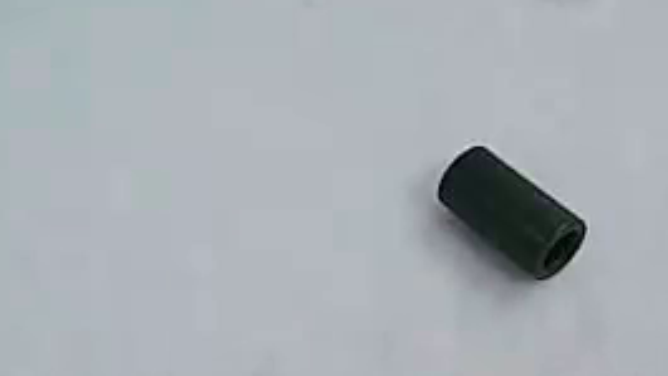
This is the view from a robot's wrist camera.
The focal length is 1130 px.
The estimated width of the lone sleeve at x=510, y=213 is 2.0 centimetres.
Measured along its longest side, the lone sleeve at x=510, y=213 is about 3.9 centimetres.
